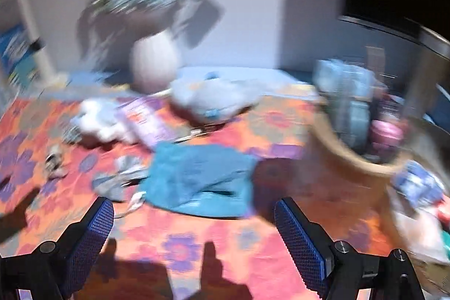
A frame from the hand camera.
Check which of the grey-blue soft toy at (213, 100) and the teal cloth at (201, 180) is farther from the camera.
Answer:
The grey-blue soft toy
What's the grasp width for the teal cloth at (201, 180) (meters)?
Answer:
About 0.120 meters
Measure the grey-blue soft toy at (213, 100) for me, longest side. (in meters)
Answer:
About 0.137 meters
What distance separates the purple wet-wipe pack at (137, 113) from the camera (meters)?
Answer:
About 0.306 meters
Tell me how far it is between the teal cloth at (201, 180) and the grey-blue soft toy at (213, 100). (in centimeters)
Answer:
About 11.3 centimeters
